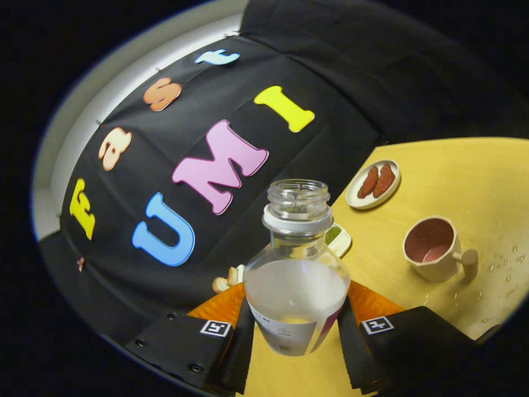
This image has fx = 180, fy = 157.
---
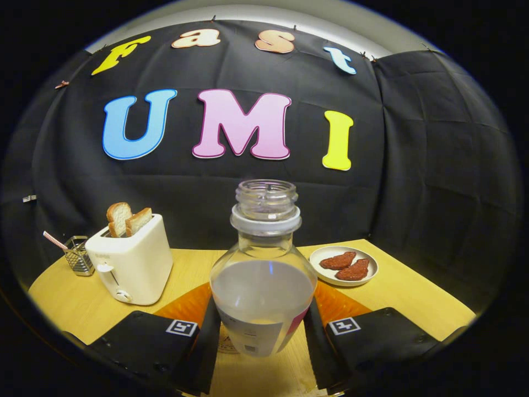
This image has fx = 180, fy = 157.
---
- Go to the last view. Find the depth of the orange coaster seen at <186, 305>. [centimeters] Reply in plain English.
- It's about 8.3 centimetres away.
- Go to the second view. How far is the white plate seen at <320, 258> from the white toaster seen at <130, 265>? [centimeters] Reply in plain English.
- Estimated: 47.2 centimetres.
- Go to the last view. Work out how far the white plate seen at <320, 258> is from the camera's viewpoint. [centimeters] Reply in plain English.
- Estimated at 48.3 centimetres.
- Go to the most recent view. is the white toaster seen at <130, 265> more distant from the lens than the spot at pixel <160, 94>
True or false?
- False
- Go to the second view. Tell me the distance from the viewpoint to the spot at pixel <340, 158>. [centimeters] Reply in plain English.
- It's 74.1 centimetres away.
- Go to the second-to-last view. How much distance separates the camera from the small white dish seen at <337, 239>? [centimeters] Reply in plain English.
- 45.9 centimetres, roughly.
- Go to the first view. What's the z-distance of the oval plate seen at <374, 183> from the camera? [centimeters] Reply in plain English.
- Maybe 49.1 centimetres.
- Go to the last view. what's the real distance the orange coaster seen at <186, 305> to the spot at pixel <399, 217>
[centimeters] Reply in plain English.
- ~105.4 centimetres
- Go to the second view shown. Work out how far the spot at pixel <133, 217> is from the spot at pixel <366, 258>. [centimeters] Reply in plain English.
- Just about 60.4 centimetres.
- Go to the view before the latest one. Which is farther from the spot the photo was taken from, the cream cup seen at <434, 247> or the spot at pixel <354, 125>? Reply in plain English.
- the spot at pixel <354, 125>
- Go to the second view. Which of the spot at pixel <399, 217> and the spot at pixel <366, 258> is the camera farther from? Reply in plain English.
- The spot at pixel <399, 217> is the more distant one.
